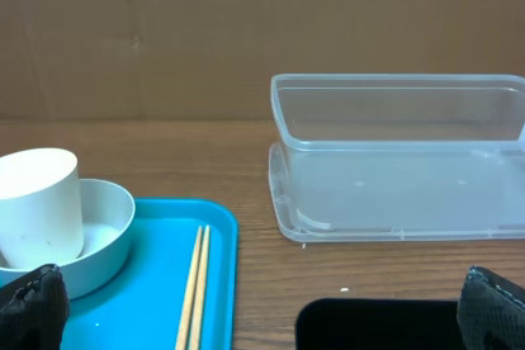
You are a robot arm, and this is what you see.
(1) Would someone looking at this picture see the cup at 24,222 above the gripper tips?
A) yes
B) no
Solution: A)
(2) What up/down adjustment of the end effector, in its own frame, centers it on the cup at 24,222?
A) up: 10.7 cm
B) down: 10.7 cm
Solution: B)
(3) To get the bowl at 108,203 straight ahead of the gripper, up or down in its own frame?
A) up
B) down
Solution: B)
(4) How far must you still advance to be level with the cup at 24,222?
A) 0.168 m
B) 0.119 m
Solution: A)
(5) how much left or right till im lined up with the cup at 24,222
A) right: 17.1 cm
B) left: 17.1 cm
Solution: B)
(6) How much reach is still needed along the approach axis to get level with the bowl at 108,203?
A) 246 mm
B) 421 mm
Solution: A)
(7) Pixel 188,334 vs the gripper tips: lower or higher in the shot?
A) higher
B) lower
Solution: B)
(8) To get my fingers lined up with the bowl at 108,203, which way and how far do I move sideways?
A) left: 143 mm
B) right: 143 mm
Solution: A)
